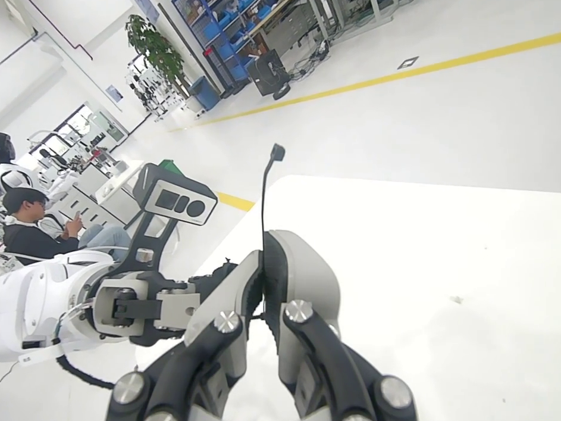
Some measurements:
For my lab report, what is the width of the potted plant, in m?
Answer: 0.46 m
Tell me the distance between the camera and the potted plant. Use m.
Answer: 4.17 m
